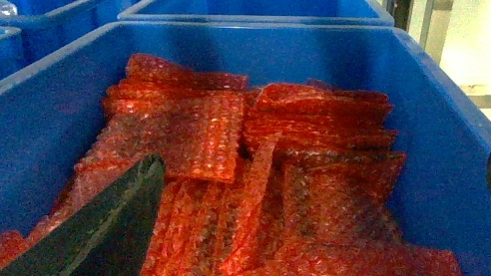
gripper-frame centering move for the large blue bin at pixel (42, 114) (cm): 21.4 to the left; 11.8 down
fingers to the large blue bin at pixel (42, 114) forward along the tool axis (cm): 19.2
